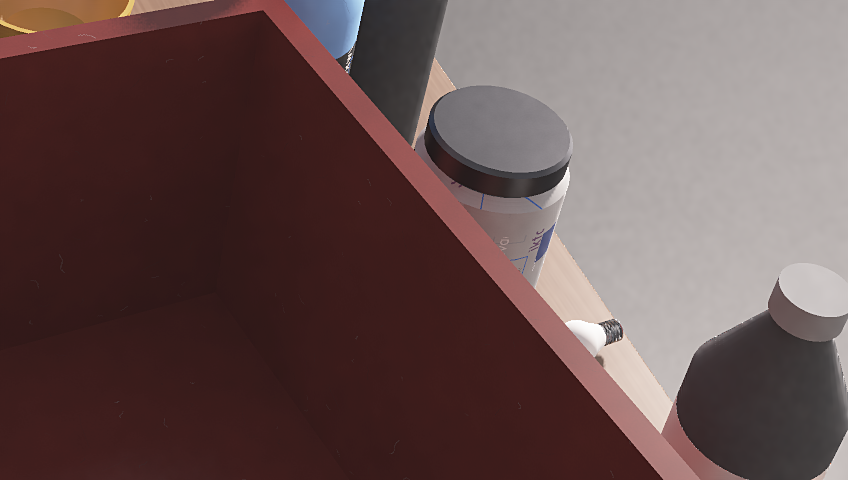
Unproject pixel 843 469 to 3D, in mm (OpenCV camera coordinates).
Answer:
(474, 260, 2080)

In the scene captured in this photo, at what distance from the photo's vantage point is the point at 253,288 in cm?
86.0

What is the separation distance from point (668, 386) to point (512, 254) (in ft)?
4.31

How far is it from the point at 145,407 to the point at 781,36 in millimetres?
2069

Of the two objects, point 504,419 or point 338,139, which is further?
point 338,139

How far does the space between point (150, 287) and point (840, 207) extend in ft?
5.68

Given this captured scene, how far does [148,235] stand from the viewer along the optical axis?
0.84 m

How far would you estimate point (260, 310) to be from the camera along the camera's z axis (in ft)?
2.82

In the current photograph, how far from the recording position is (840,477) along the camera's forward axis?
2.07 metres

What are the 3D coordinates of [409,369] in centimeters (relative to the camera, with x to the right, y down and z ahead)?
(-0.6, 5.3, 75.4)

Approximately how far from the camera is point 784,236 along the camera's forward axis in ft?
7.82

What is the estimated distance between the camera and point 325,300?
2.632ft

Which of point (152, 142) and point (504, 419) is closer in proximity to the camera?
point (504, 419)

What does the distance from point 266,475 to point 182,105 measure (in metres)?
0.17

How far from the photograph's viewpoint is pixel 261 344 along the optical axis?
34.10 inches

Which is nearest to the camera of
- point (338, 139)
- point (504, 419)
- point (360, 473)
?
point (504, 419)

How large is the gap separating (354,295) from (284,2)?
0.13 meters

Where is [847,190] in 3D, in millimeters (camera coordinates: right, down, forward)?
(573, -67, 2490)

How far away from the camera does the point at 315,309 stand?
81.2cm

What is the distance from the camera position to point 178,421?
2.717ft

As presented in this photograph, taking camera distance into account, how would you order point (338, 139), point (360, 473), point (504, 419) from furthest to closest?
point (360, 473) → point (338, 139) → point (504, 419)

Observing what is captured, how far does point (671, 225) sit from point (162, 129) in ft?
5.28
